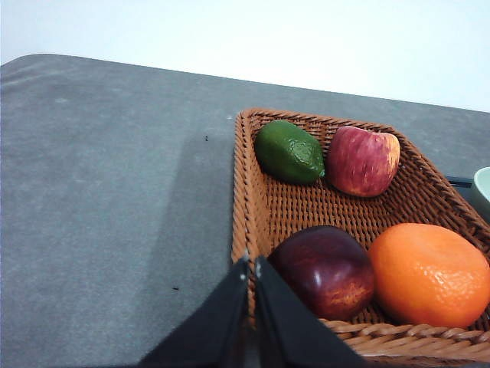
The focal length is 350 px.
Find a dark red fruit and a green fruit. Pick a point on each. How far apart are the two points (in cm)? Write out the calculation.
Dark red fruit: pixel (325, 270), depth: about 20.0 cm
Green fruit: pixel (290, 152), depth: about 35.0 cm
Offset across the image: about 8.1 cm
Depth offset = 35.0 - 20.0 = 15.0 cm
Straight-line distance = sqrt(offset across the image^2 + depth offset^2) = sqrt(8.1^2 + 15.0^2) = 17.0 cm
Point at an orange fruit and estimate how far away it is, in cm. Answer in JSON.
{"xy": [429, 273], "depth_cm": 21.2}
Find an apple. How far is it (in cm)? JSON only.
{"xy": [364, 160], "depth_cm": 33.5}
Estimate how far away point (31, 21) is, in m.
0.637
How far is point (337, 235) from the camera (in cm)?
22.2
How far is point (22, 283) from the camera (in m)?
0.241
